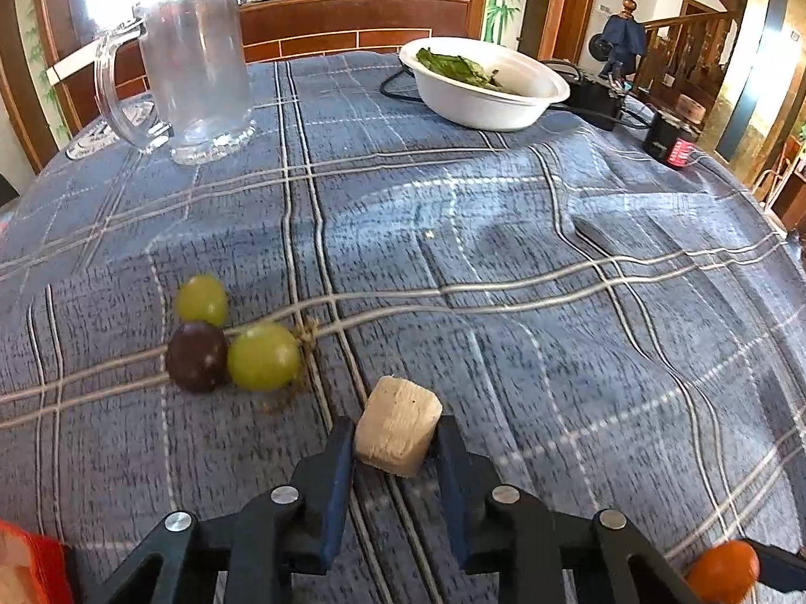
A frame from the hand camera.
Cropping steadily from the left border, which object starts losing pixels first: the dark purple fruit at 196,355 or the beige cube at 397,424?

the dark purple fruit

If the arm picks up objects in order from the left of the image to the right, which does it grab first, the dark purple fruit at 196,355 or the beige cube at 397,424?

the dark purple fruit

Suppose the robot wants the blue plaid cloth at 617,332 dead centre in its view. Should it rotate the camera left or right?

right

